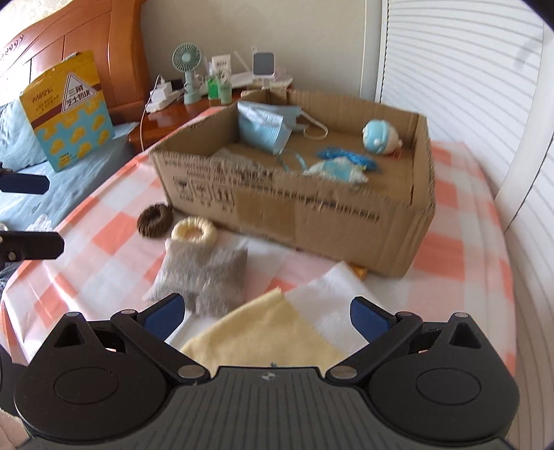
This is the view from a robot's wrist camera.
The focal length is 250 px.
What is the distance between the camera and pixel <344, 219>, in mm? About 179 mm
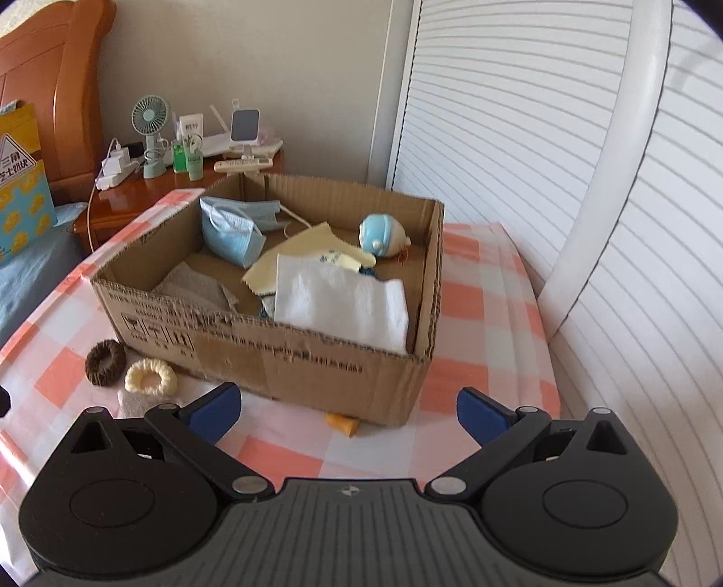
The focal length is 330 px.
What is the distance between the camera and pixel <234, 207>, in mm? About 314 mm
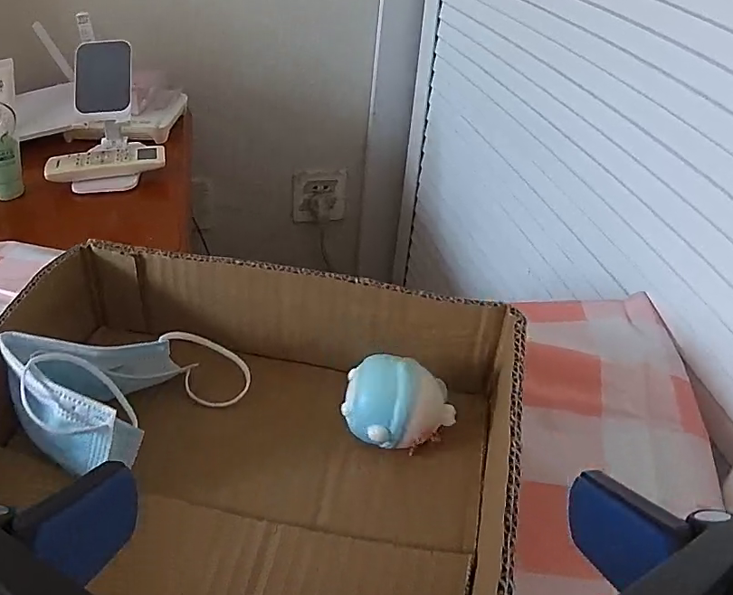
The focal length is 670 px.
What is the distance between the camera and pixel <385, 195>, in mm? About 1081 mm
